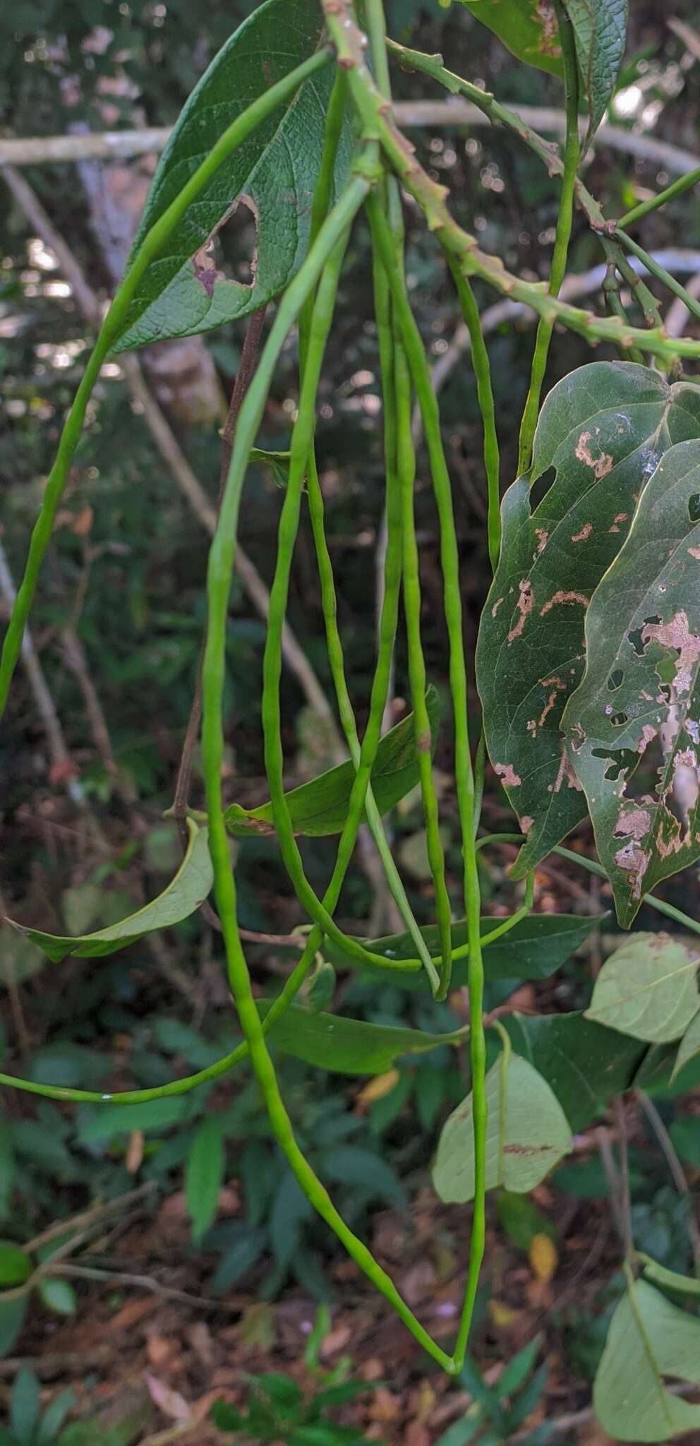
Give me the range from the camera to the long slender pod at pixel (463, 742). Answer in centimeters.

35.2

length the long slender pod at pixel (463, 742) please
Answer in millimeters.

310

